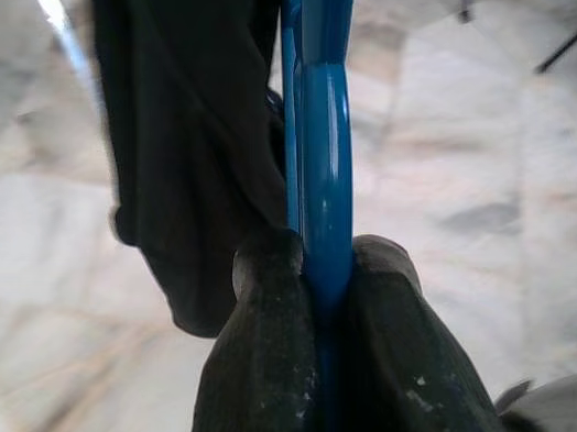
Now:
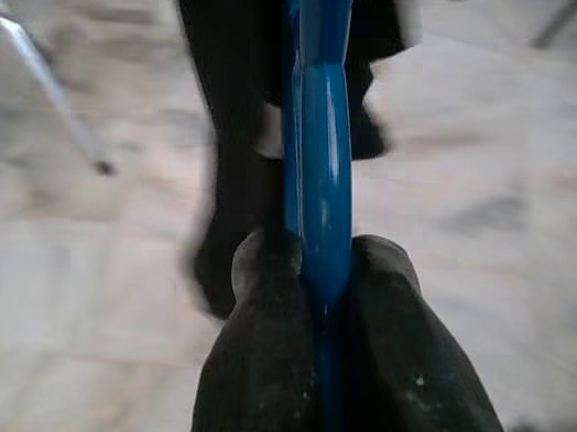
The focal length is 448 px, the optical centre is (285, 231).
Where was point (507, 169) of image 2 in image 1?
[505, 179]
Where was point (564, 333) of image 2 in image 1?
[550, 337]
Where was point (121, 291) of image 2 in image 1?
[116, 253]
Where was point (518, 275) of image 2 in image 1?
[509, 277]
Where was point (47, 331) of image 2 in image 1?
[35, 284]
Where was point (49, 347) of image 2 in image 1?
[35, 301]
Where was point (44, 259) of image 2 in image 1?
[41, 214]
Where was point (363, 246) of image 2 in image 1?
on the gripper
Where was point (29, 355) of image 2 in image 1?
[13, 306]
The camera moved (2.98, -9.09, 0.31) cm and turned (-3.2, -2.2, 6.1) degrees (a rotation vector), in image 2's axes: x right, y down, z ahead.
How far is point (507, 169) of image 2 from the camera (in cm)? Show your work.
Same point in image 1: (505, 179)
Lens distortion: small
With the camera's turn undone = (505, 179) rotated by (3.2, 2.2, -6.1) degrees = (521, 127)
Shift in y = 127 − 169 = -42 px
Pixels from centre = 127 − 231 = -104 px
Depth = (focal length × move down − pixels from centre × move ahead) / shift = (448 × (-9.09) − (-104) × 0.31) / (-42) = (-4072.32 − (-32.24)) / (-42) = -4040.08 / (-42) = 96.2 cm
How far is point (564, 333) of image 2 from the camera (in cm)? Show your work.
Same point in image 1: (550, 337)
Lens distortion: small
With the camera's turn undone = (550, 337) rotated by (3.2, 2.2, -6.1) degrees = (580, 283)
Shift in y = 283 − 333 = -50 px
Pixels from centre = 283 − 231 = 52 px
Depth = (focal length × move down − pixels from centre × move ahead) / shift = (448 × (-9.09) − 52 × 0.31) / (-50) = (-4072.32 − 16.12) / (-50) = -4088.44 / (-50) = 81.8 cm
